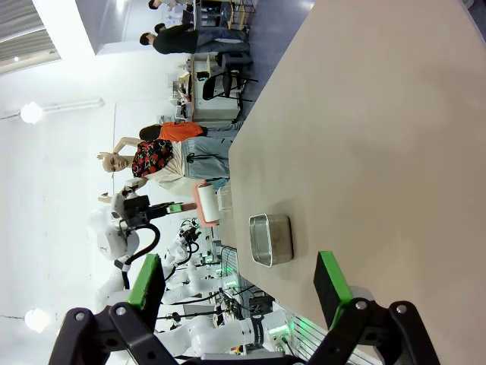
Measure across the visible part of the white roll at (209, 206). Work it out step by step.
Real size ~ 9.7 cm
Endpoints: (205, 186), (213, 220)
Size in the image = sqrt((213 - 205)**2 + (220 - 186)**2) = 35 px
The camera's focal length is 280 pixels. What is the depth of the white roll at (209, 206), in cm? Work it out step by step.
Depth = focal length * real size / size in the image = 280 * 9.7 / 35 = 77.6 cm
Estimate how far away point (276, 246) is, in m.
0.594
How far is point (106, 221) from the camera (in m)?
0.765
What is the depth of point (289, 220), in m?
0.627
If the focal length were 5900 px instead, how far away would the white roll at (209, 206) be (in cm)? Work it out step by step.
Depth = focal length * real size / size in the image = 5900 * 9.7 / 35 = 1635.1 cm
